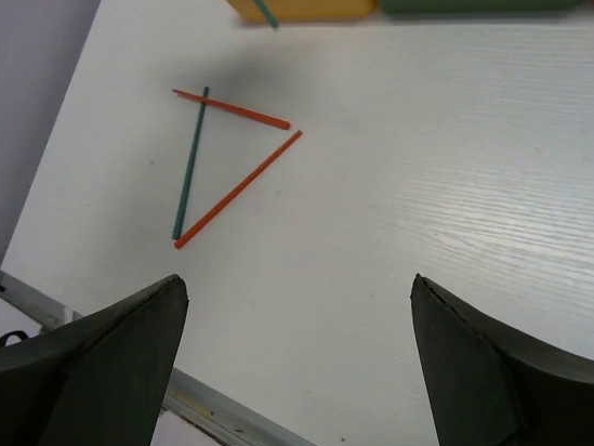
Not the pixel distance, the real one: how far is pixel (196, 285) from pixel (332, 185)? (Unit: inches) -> 7.1 inches.
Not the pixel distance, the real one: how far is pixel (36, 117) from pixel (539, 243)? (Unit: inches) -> 28.7 inches.
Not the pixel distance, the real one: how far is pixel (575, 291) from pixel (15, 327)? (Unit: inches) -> 26.1 inches.
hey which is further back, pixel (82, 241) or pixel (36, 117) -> Pixel (36, 117).
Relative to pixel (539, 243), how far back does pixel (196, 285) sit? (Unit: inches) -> 6.0 inches.
